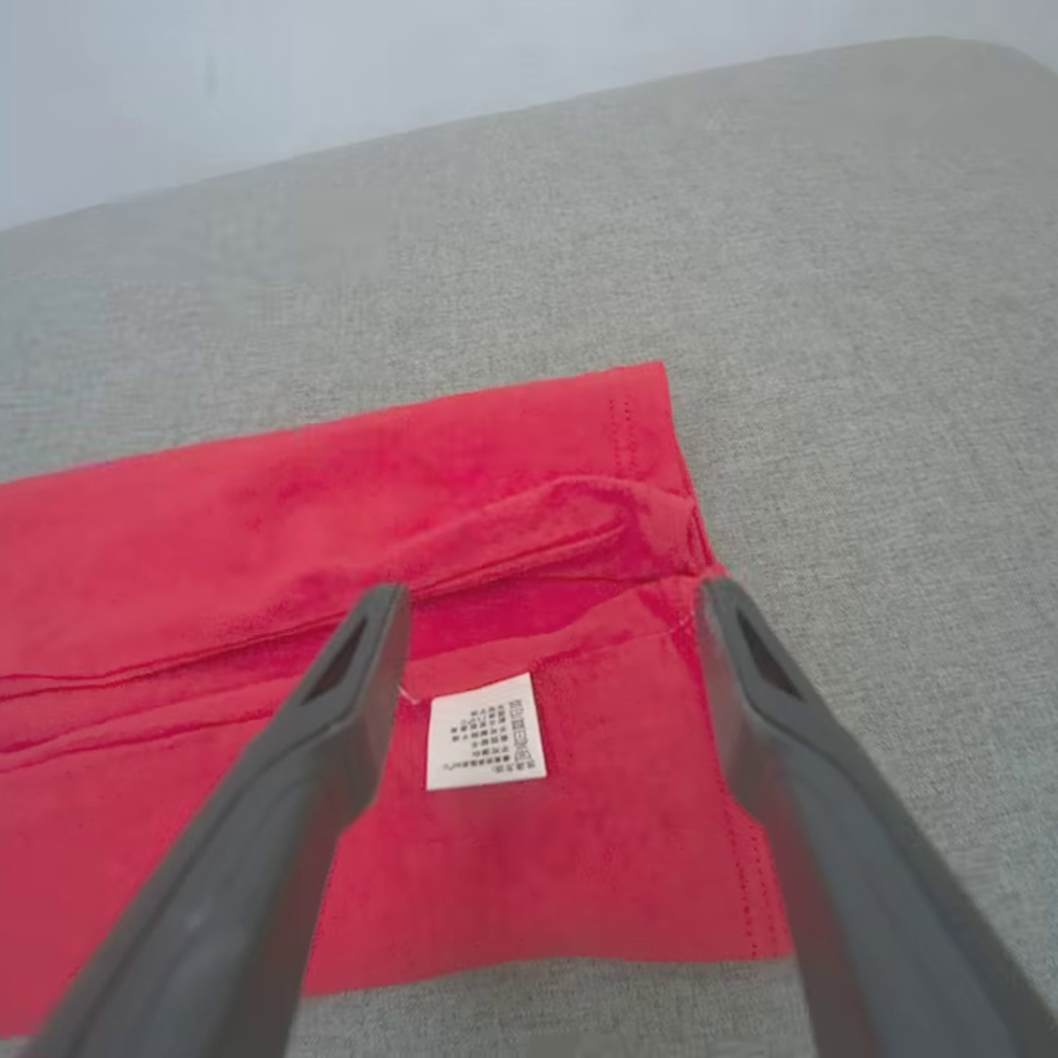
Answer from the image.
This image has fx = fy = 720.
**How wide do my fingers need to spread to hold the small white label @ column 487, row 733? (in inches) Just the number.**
1.1

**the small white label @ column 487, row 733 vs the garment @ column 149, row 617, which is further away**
garment

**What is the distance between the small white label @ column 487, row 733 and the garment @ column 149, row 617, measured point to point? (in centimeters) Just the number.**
11.3

